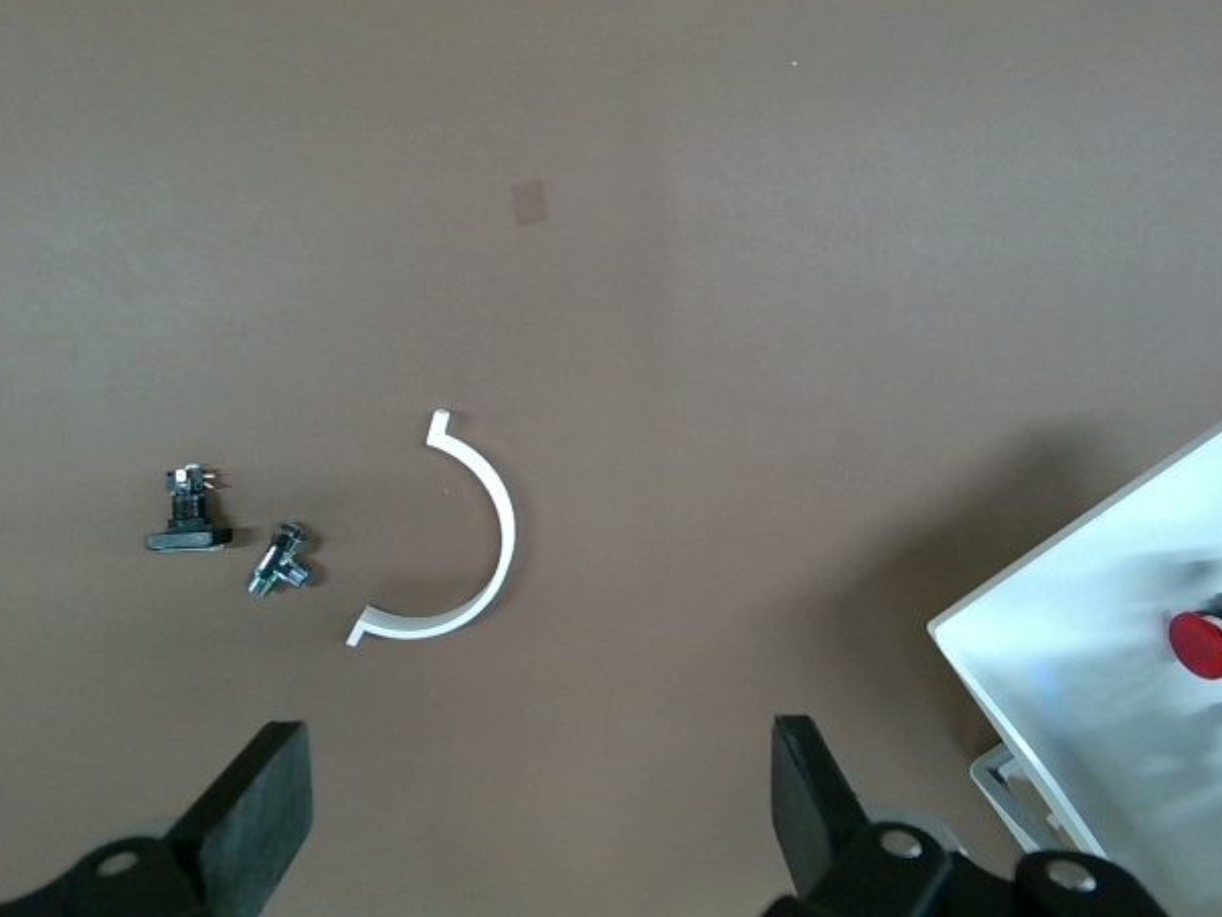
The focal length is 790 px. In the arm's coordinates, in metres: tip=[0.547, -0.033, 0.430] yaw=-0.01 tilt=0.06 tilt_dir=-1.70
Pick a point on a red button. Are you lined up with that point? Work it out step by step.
Red button: at (1198, 638)
Going straight down, the gripper lands at: (585, 438)
Gap right in the image ≈ 0.348 m
Gap up in the image ≈ -0.095 m
Image right, in the arm's axes = (cos(yaw), sin(yaw)) = (cos(-0.01), sin(-0.01)) = (1.000, -0.010)
Image up, in the arm's axes = (-sin(yaw), cos(yaw)) = (0.010, 1.000)
Move = gap right × image right + gap up × image up = 0.348 × (1.000, -0.010) + (-0.095) × (0.010, 1.000) = (0.347, -0.098) m
Target = tip + move = (0.547, -0.033) + (0.347, -0.098) = (0.894, -0.131) m
Distance to move = √(0.347² + (-0.098)²) = 0.361 m
Lined up (within 0.02 m)? 0.361 ≥ 0.02, so no
